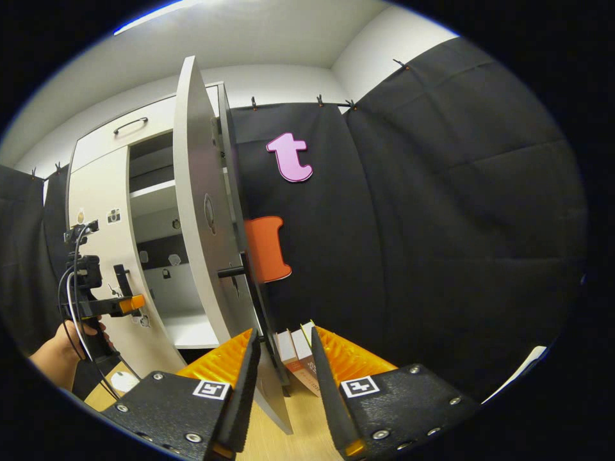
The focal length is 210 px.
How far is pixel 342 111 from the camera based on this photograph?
47.8 centimetres

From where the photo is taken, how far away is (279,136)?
0.421 m

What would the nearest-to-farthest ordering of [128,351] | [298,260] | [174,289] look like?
[128,351], [174,289], [298,260]

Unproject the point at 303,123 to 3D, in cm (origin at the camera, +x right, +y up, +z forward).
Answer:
(0.0, 29.4, 43.8)

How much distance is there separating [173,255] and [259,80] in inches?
32.81

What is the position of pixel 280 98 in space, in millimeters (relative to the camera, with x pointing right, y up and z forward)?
(-91, 621, 682)

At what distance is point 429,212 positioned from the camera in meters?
0.352

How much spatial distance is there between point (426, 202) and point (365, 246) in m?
0.174

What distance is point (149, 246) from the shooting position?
0.274 metres

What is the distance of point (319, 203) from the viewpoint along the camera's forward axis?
0.430m

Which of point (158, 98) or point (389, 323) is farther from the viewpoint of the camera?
point (389, 323)

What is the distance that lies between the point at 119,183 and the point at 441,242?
528mm

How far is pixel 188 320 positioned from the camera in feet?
0.844

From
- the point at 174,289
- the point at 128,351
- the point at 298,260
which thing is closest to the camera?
the point at 128,351

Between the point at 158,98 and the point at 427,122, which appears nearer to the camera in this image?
the point at 158,98

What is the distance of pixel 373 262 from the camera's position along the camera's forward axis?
44.3 centimetres

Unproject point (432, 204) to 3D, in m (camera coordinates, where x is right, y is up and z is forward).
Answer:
(0.246, 0.058, 0.344)

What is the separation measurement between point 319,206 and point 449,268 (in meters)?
0.306

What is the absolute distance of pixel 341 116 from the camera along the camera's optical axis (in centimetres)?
46.1

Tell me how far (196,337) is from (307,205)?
1.125ft

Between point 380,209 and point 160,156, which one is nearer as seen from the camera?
point 160,156

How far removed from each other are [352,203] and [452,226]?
0.224 m

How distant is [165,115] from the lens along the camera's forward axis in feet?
0.575
